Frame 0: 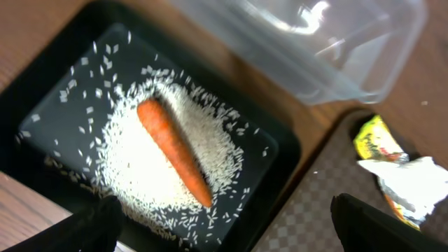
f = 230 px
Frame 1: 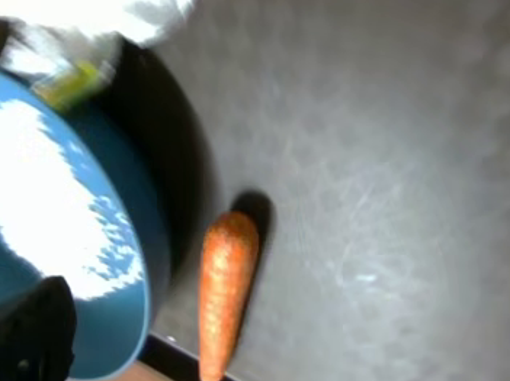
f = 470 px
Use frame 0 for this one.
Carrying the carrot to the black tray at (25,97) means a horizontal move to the left in the frame.
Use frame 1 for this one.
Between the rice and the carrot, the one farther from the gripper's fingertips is the rice.
